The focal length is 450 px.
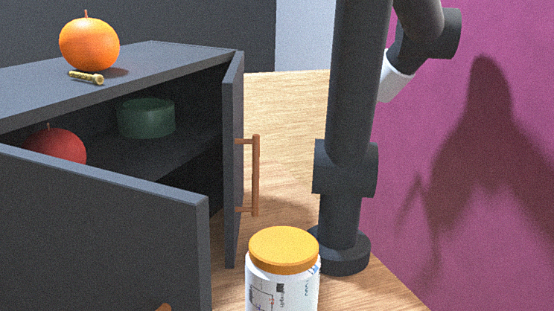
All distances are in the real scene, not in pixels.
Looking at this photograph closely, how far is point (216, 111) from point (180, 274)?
1.915 feet

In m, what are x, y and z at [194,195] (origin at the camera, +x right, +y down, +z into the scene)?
(-0.053, 0.026, 0.289)

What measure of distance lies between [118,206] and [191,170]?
24.85 inches

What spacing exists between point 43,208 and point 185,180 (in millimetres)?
602

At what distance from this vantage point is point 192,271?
29.9cm

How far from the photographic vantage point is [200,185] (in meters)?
0.926

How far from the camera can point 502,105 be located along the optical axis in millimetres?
762

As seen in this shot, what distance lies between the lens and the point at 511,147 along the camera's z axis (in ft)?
2.475

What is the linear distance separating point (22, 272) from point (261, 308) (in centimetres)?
23.1

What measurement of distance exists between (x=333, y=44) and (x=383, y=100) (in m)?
0.326

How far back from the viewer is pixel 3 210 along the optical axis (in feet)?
1.210

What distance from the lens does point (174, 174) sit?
0.958m

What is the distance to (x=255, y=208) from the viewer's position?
0.677m

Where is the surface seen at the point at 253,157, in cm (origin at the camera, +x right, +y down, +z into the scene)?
(-3.4, 0.3, 64.6)

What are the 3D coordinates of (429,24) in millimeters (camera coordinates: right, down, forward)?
(226, -194, 673)

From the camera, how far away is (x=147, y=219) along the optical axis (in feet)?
0.985

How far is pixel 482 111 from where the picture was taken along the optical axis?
805 millimetres
